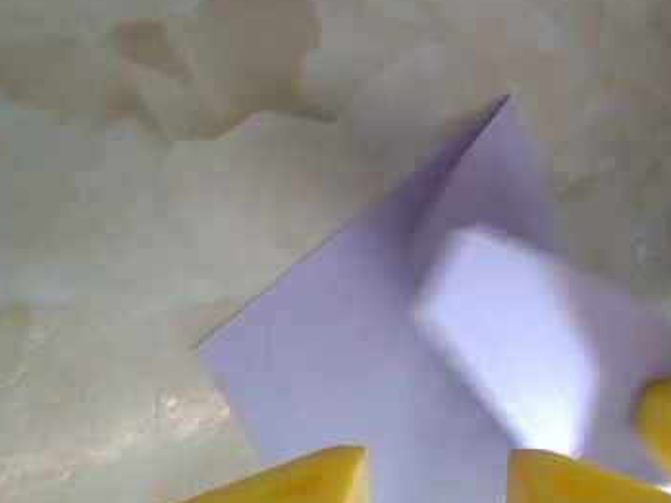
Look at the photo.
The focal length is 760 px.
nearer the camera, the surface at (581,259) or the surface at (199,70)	The surface at (199,70).
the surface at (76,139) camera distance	122 mm.
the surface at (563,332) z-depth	169 mm.
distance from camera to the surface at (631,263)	235 mm.
